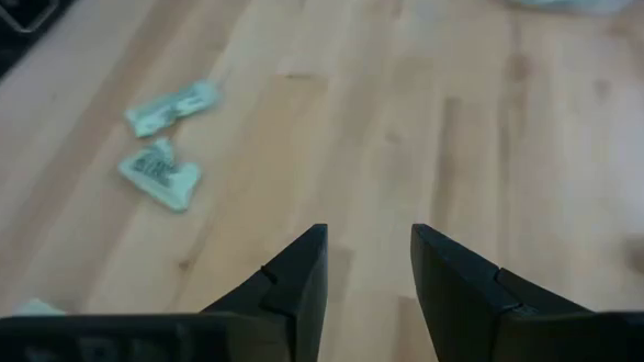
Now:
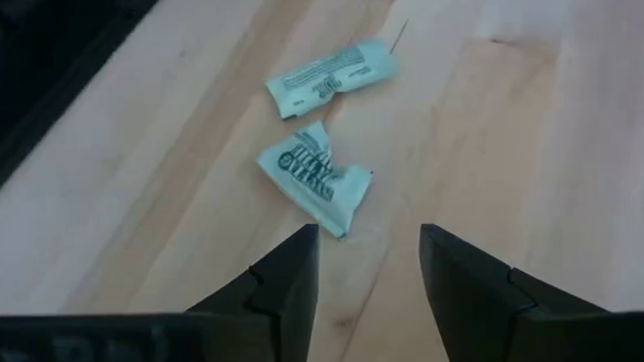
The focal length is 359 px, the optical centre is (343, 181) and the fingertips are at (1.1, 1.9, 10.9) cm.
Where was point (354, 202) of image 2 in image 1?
[187, 187]
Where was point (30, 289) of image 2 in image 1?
out of view
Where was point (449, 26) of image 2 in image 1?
[259, 68]
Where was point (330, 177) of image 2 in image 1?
[171, 172]
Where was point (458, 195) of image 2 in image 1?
[259, 178]
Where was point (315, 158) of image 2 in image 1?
[161, 161]
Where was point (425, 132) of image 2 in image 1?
[239, 138]
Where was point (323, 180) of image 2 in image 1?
[166, 175]
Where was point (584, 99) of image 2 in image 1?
[341, 111]
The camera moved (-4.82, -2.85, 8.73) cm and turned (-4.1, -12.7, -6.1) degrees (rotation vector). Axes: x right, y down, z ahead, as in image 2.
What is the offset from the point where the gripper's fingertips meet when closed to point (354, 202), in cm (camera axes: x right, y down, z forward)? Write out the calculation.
Same point in image 1: (187, 187)
Lens distortion: small
Corrected for the turn = (187, 187) rotated by (4.1, 12.7, 6.1) degrees = (276, 150)
Shift in x = 276 - 354 = -78 px
Pixels from centre = 276 - 343 = -67 px
Depth = (focal length * move right - pixels from centre * move ahead) / shift = (359 * (-4.82) - (-67) * 8.73) / (-78) = (-1730.38 - (-584.91)) / (-78) = -1145.47 / (-78) = 14.7 cm
Right of the camera = (x - centre x) * depth / focal length = (354 - 343) * 14.7 / 359 = 0.5 cm
Down from the camera = (y - centre y) * depth / focal length = (202 - 181) * 14.7 / 359 = 0.9 cm
Offset = (right, down, depth) - fingertips = (0.5, 0.9, 14.7) - (1.1, 1.9, 10.9) = (-0.6, -1.0, 3.8) cm
Is that point where the fingertips would close? no
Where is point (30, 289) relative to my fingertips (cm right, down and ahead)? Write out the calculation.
Same point in image 1: out of view, so can't triangulate
Estimated depth ≈ 14.9 cm
Right of the camera ≈ -13.2 cm
Down from the camera ≈ 4.5 cm
Offset = (right, down, depth) - fingertips = (-13.2, 4.5, 14.9) - (1.1, 1.9, 10.9) = (-14.3, 2.6, 4.0) cm
Is that point where the fingertips would close? no
